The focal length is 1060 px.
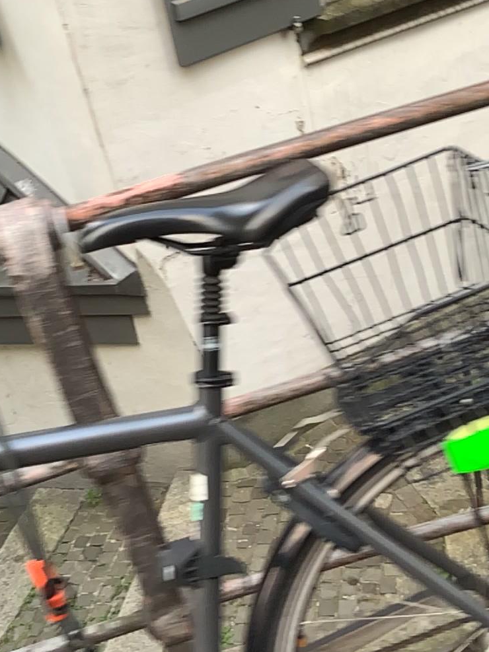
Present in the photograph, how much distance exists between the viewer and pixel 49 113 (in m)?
4.35

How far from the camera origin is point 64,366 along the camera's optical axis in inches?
50.7

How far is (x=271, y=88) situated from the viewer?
4212 millimetres

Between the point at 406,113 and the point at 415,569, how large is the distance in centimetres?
53

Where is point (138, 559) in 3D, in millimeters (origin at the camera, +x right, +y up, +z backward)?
(-138, -303, -1396)

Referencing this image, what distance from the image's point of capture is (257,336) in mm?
4631

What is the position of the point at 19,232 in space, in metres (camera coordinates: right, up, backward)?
(-0.25, 0.10, -1.17)

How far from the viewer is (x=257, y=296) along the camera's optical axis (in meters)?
4.68

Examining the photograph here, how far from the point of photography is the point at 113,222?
1186 millimetres

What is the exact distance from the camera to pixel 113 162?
426 cm

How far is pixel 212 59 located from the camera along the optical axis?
4034 mm

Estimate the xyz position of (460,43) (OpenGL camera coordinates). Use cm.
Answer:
(94, 123, -453)

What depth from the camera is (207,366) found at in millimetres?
1311
